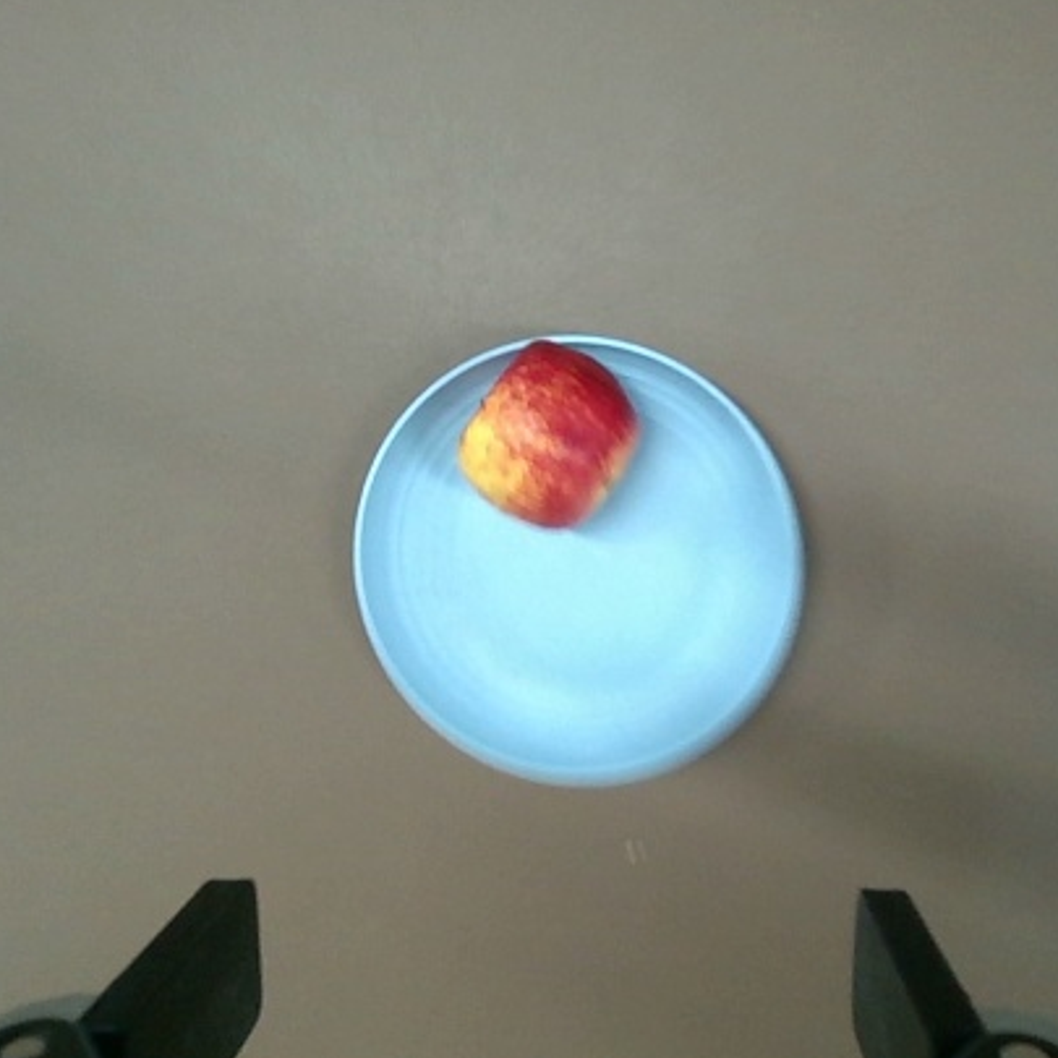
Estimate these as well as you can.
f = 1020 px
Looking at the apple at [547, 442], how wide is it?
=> 0.062 meters
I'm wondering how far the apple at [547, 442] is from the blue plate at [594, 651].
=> 0.120 meters
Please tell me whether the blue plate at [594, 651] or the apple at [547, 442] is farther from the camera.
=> the blue plate
